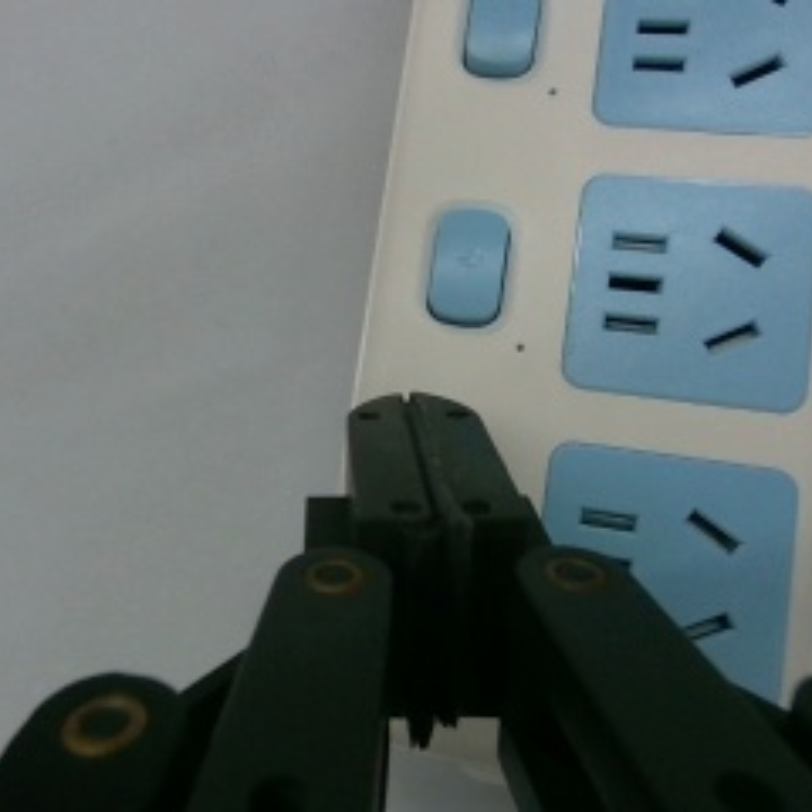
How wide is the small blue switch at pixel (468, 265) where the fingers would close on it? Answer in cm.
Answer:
It measures about 1.1 cm.
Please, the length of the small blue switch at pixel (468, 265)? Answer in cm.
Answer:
Around 1.9 cm long.
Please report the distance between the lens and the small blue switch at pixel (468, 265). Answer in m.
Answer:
Maybe 0.114 m.
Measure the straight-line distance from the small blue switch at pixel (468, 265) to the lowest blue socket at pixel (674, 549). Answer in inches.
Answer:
Roughly 2.0 in in a straight line.
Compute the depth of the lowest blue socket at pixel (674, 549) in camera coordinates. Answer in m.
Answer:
Looks like 0.105 m.
